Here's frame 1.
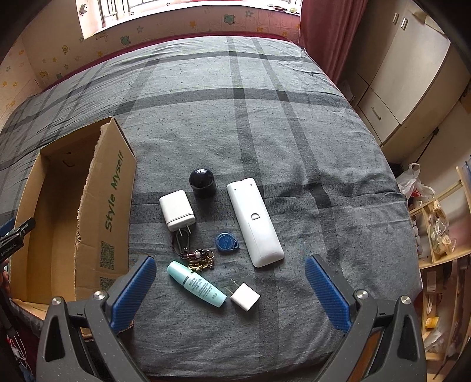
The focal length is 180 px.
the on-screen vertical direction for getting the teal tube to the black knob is up
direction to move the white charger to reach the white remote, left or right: right
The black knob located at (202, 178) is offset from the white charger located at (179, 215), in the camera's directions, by 3.1 cm to the right, 5.3 cm up and 1.1 cm forward.
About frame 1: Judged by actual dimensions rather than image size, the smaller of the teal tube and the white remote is the teal tube.
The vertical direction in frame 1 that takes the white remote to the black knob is up.
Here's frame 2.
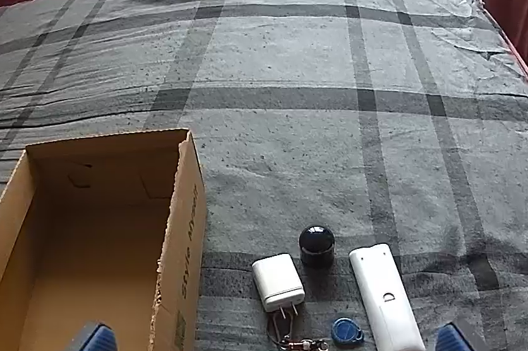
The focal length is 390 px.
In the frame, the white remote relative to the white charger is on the right.
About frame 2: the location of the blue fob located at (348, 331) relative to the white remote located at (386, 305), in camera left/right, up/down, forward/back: 3.9 cm to the left, 2.5 cm down and 0.3 cm back
